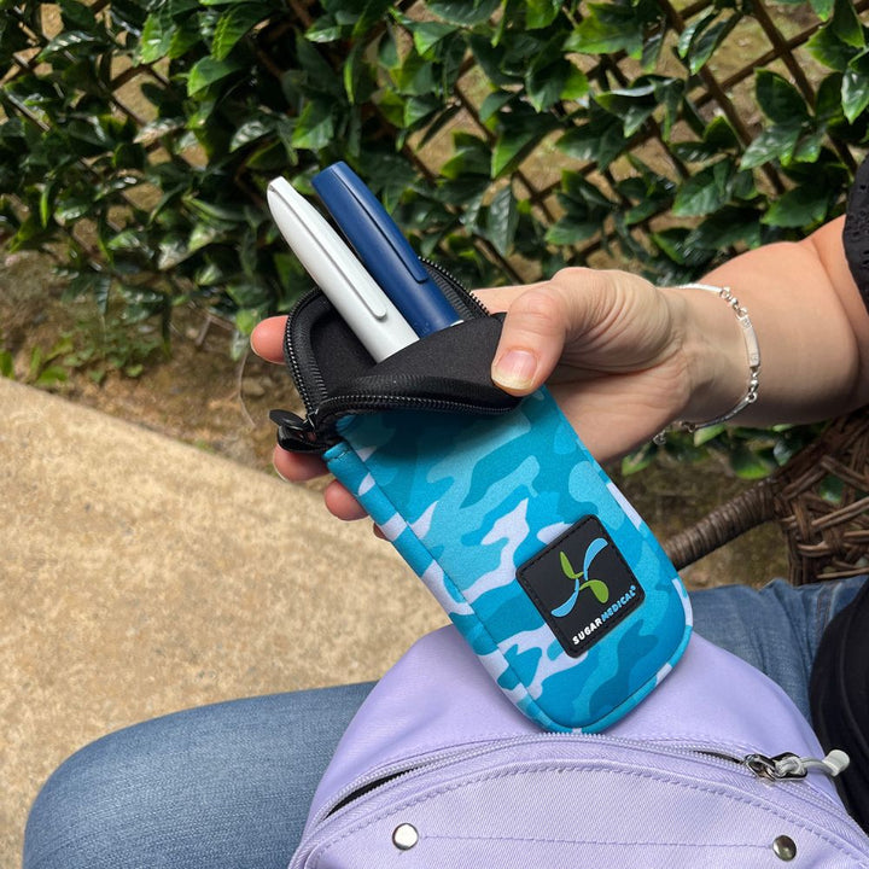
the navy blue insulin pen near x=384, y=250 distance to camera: 0.471m
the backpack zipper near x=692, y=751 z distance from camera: 0.448m
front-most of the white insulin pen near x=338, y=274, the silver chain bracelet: the white insulin pen
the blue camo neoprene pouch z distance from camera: 0.447m
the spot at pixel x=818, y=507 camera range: 0.578m
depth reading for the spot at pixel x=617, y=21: 0.638m
